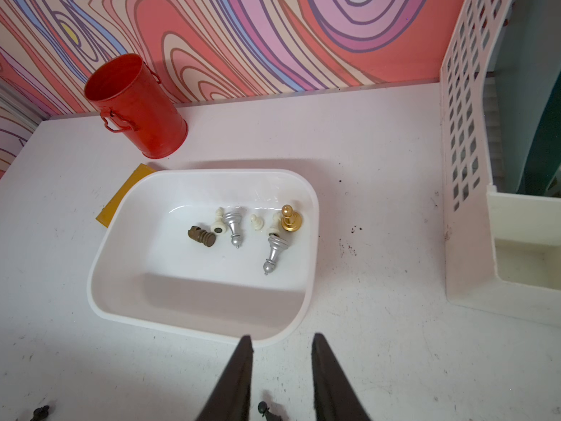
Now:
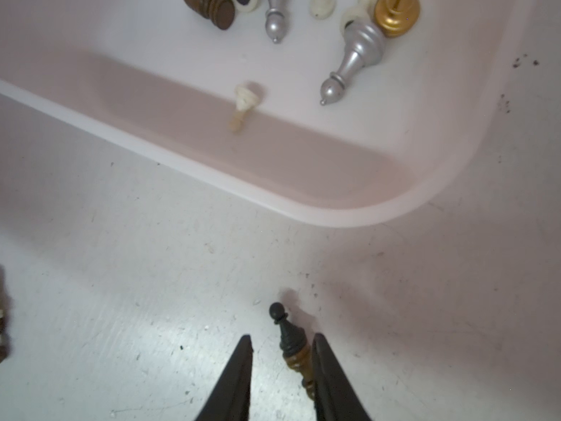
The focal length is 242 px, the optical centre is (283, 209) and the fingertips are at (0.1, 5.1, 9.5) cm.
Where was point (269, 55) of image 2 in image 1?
[236, 254]
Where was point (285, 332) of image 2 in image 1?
out of view
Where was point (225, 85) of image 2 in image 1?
[217, 275]
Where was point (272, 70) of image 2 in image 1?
[239, 262]
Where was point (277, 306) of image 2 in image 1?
[262, 404]
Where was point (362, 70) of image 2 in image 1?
[282, 252]
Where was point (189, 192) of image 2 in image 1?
[202, 343]
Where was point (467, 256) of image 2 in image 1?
[359, 339]
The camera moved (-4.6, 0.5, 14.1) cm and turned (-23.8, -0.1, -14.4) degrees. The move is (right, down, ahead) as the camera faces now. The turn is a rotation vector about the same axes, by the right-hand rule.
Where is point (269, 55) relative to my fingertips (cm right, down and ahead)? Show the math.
Same point in image 1: (236, 254)
Lens distortion: small, but non-square pixels can throw off triangulation
Depth ≈ 16.2 cm
Right of the camera ≈ -0.9 cm
Down from the camera ≈ -9.6 cm
From the fingertips = (right, down, depth) - fingertips = (-0.9, -9.6, 16.2) - (0.1, 5.1, 9.5) = (-1.0, -14.7, 6.7) cm
Would closing now pinch that exact spot? no
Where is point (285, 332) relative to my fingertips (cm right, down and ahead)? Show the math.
Same point in image 1: out of view, so can't triangulate
Depth ≈ 13.1 cm
Right of the camera ≈ 0.1 cm
Down from the camera ≈ 6.3 cm
From the fingertips = (right, down, depth) - fingertips = (0.1, 6.3, 13.1) - (0.1, 5.1, 9.5) = (0.0, 1.2, 3.6) cm
Would closing now pinch that exact spot? no
